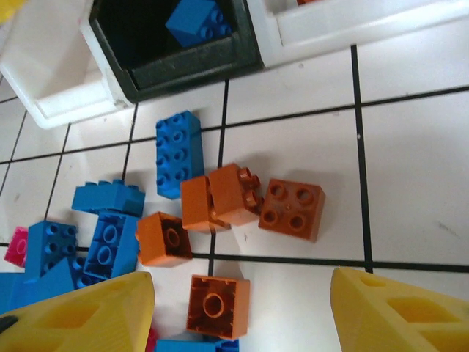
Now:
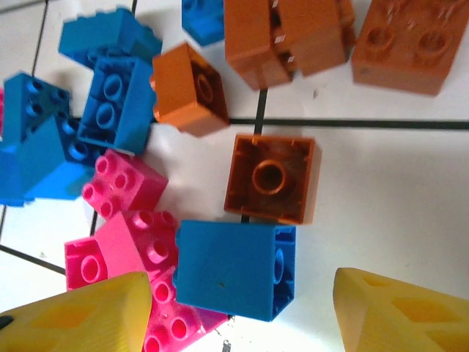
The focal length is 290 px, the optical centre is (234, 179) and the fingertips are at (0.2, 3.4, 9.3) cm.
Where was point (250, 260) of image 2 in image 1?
out of view
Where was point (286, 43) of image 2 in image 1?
[218, 216]
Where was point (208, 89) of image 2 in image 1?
[176, 236]
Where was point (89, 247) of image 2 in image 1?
out of view
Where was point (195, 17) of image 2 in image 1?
[165, 188]
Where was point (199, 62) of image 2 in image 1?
[169, 218]
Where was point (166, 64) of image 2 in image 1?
[145, 226]
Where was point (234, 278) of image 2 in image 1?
out of view
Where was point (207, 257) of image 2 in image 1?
out of view
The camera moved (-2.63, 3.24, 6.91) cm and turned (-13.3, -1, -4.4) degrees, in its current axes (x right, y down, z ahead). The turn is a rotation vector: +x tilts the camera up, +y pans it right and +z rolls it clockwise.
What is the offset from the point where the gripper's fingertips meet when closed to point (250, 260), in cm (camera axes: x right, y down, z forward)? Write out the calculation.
In image 1: out of view, so can't triangulate
Estimated depth ≈ 9.9 cm
Right of the camera = (x − centre x) × depth ÷ focal length = (250 − 234) × 9.9 ÷ 290 = 0.5 cm
Down from the camera = (y − centre y) × depth ÷ focal length = (260 − 179) × 9.9 ÷ 290 = 2.8 cm
From the fingertips = (right, down, depth) − fingertips = (0.5, 2.8, 9.9) − (0.2, 3.4, 9.3) = (0.3, -0.6, 0.6) cm
Would the fingertips close on that exact spot? maybe
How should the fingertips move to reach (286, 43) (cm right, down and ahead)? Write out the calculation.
In image 1: (218, 216)
Lens distortion: small
Without the rotation = (218, 216) rotated by (13.3, 1, 4.4) degrees = (223, 147)
Parallax in y = 147 − 43 = 104 px
Pixels from centre = 147 − 179 = -32 px
Depth = (focal length × move down − pixels from centre × move ahead) ÷ parallax = (290 × 3.24 − (-32) × 6.91) ÷ 104 = (939.6 − (-221.12)) ÷ 104 = 1160.72 ÷ 104 = 11.2 cm
Right of the camera = (x − centre x) × depth ÷ focal length = (286 − 234) × 11.2 ÷ 290 = 2.0 cm
Down from the camera = (y − centre y) × depth ÷ focal length = (43 − 179) × 11.2 ÷ 290 = -5.3 cm
From the fingertips = (right, down, depth) − fingertips = (2.0, -5.3, 11.2) − (0.2, 3.4, 9.3) = (1.8, -8.7, 1.9) cm
Would the fingertips close on that exact spot? no
